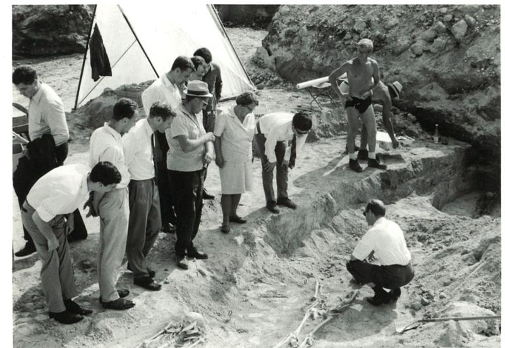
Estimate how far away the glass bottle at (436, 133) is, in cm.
968.0
